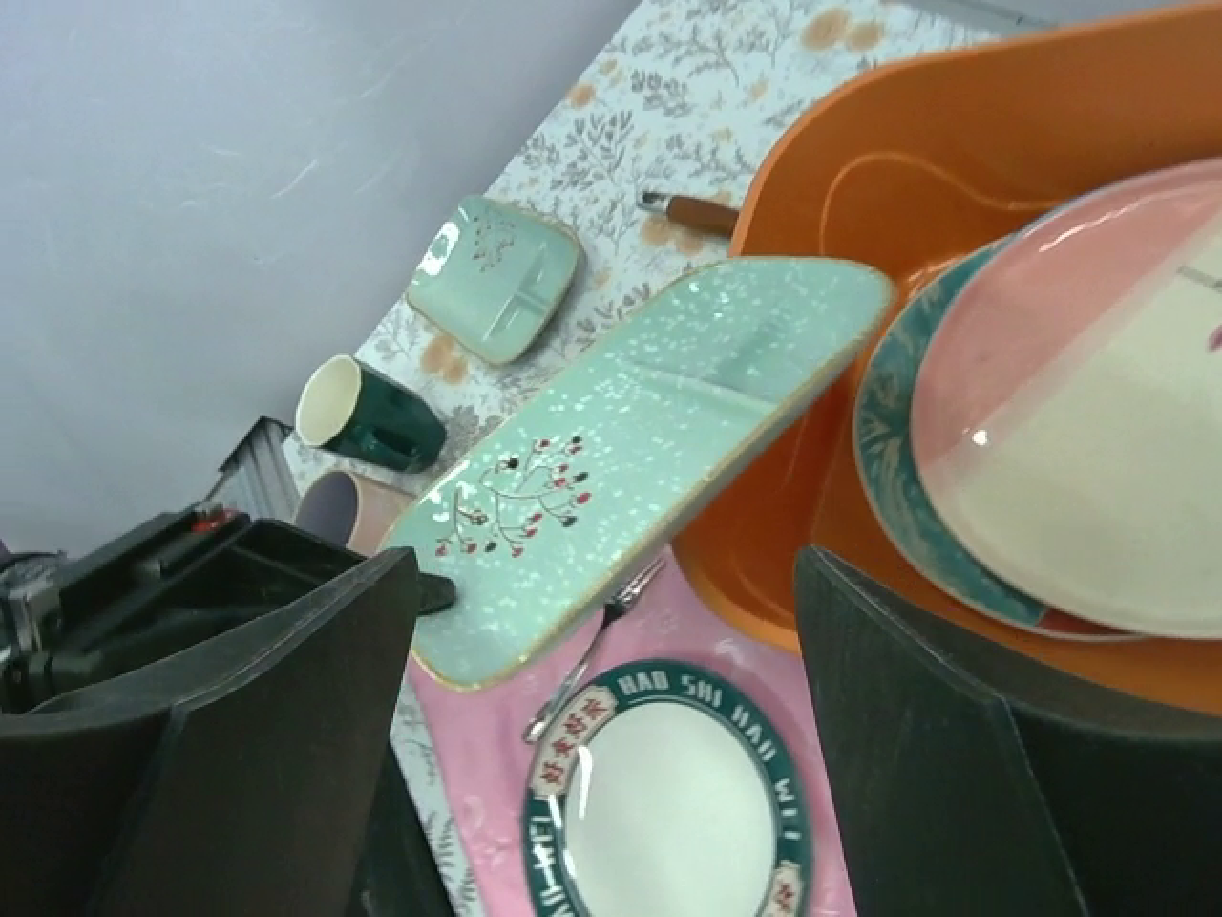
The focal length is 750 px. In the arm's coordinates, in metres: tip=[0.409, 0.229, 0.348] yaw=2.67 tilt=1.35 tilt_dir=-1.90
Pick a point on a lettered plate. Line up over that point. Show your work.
Lettered plate: at (663, 791)
Where the gripper would land: (939, 719)
Error right in the picture ≈ -0.170 m
Error up in the picture ≈ -0.033 m
Picture right, in the arm's axes = (cos(yaw), sin(yaw)) = (cos(2.67), sin(2.67)) = (-0.891, 0.454)
Picture up, in the arm's axes = (-sin(yaw), cos(yaw)) = (-0.454, -0.891)
Move = error right × picture right + error up × picture up = -0.170 × (-0.891, 0.454) + (-0.033) × (-0.454, -0.891) = (0.166, -0.048) m
Target = tip + move = (0.409, 0.229) + (0.166, -0.048) = (0.575, 0.181) m
Length of the move = √(0.166² + (-0.048)²) = 0.173 m
Lined up to begin with (within 0.02 m)? 0.173 ≥ 0.02, so no
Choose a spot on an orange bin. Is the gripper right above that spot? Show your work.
Orange bin: at (936, 153)
Where the gripper would land: (939, 719)
Error right in the picture ≈ 0.067 m
Error up in the picture ≈ 0.263 m
Picture right, in the arm's axes = (cos(yaw), sin(yaw)) = (cos(2.67), sin(2.67)) = (-0.891, 0.454)
Picture up, in the arm's axes = (-sin(yaw), cos(yaw)) = (-0.454, -0.891)
Move = error right × picture right + error up × picture up = 0.067 × (-0.891, 0.454) + 0.263 × (-0.454, -0.891) = (-0.179, -0.204) m
Target = tip + move = (0.409, 0.229) + (-0.179, -0.204) = (0.230, 0.025) m
Length of the move = √((-0.179)² + (-0.204)²) = 0.271 m
Lined up (within 0.02 m)? 0.271 ≥ 0.02, so no
